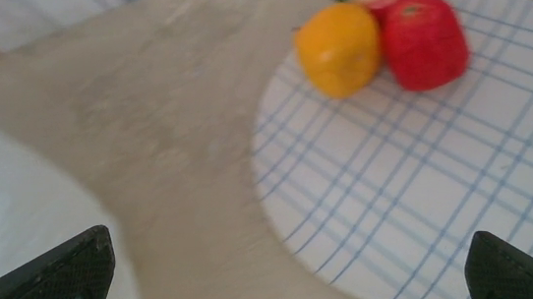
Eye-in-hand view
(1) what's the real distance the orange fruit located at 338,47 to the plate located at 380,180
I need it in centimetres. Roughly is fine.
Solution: 10 cm
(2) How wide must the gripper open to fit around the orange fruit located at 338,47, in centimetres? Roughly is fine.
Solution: 6 cm
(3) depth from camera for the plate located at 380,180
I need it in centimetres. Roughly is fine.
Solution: 28 cm
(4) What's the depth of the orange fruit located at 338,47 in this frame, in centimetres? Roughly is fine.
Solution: 27 cm
